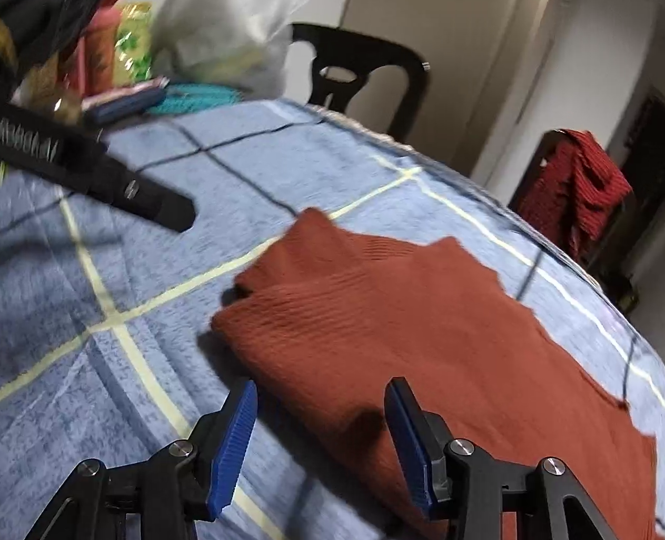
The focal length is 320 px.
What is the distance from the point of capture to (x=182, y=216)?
0.13m

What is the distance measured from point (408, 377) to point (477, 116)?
0.90 meters

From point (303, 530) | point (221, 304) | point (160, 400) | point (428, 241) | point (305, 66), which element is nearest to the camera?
point (303, 530)

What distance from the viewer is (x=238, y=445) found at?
8.6 centimetres

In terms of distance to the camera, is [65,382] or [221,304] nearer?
[65,382]

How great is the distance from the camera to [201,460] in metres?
0.07

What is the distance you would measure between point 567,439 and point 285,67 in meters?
0.76

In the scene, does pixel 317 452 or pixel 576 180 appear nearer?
pixel 317 452

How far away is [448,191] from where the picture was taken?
329 millimetres

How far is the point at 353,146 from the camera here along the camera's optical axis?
37.0cm

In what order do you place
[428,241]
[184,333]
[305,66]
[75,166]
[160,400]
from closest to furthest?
[75,166], [160,400], [184,333], [428,241], [305,66]

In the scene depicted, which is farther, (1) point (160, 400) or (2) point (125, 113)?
(2) point (125, 113)

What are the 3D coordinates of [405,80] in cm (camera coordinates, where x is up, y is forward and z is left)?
(43.4, 63.6, -16.8)

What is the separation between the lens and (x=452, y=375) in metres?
0.15

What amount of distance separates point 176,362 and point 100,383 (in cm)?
4.0

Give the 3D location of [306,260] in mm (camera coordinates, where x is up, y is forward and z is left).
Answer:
(5, 183, 15)

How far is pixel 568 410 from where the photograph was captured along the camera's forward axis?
0.521 feet

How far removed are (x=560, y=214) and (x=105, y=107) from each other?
1.11 metres

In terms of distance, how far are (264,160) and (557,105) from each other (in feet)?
5.43

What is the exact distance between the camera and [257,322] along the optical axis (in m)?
0.14

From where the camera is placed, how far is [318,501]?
4.18 inches

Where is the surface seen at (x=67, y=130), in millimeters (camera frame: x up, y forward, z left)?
(45, 65, 77)

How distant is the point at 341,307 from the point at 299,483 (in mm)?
88
